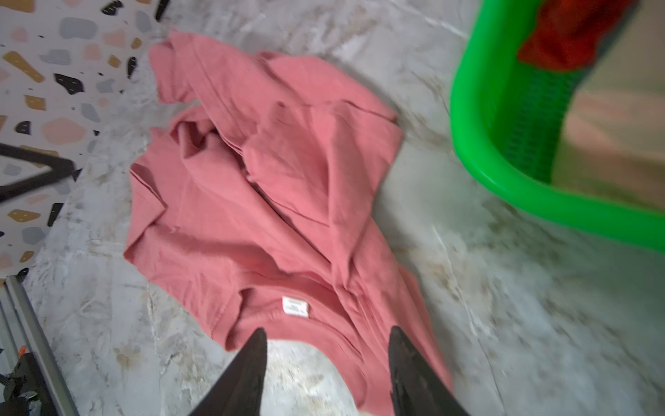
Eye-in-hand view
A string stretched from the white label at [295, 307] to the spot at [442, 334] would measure 12.9 centimetres.
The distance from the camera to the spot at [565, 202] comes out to 10.9 centimetres.
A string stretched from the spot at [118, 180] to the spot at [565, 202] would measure 57.9 centimetres.
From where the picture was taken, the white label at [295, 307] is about 22.2 centimetres away.
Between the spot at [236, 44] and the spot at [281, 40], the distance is 9.3 centimetres.
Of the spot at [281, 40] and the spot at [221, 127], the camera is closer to the spot at [221, 127].
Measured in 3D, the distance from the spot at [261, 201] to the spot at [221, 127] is 11.0 centimetres.
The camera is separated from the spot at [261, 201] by 24.2 centimetres.
